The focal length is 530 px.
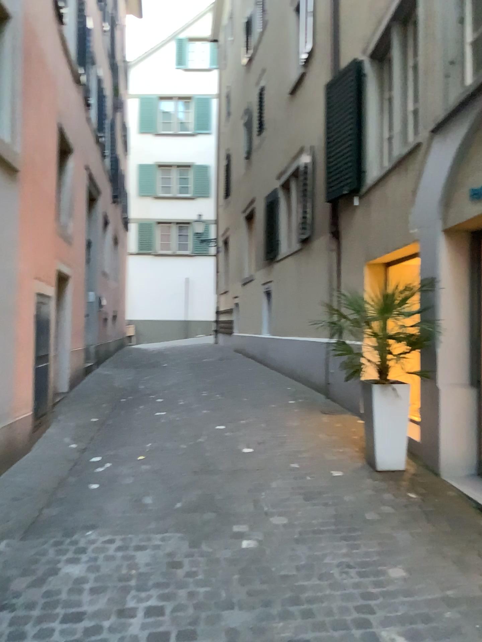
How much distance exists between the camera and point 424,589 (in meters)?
2.53

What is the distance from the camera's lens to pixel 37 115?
4590mm

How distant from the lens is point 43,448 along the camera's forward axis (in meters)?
4.71

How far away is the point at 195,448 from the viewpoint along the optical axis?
4816 mm

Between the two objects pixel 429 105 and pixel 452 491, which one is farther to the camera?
pixel 429 105

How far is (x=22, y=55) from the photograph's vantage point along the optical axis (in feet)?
13.9

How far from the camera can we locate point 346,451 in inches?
189

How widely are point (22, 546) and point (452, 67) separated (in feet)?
14.9

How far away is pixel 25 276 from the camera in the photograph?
4305 mm

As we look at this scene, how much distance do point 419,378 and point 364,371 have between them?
50 cm

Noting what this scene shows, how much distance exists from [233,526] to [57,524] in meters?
1.07

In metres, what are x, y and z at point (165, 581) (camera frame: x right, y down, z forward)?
(-0.36, 1.31, 2.61)

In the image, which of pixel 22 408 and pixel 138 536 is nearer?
pixel 138 536

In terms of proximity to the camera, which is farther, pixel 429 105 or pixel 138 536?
pixel 429 105

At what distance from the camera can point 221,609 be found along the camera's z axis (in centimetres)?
238

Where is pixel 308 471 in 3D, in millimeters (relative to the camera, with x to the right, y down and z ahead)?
(550, 1260, 4270)

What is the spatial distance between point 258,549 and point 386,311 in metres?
2.12

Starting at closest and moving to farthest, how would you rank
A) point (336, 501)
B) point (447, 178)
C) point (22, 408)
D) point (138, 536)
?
point (138, 536)
point (336, 501)
point (447, 178)
point (22, 408)

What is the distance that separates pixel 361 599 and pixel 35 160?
4033 mm

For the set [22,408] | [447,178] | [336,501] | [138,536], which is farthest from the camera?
[22,408]

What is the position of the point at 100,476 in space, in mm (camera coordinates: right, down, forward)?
(-1071, 1248, 4098)

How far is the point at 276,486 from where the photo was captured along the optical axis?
3.94 m

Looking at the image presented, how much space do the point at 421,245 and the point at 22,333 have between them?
11.0ft
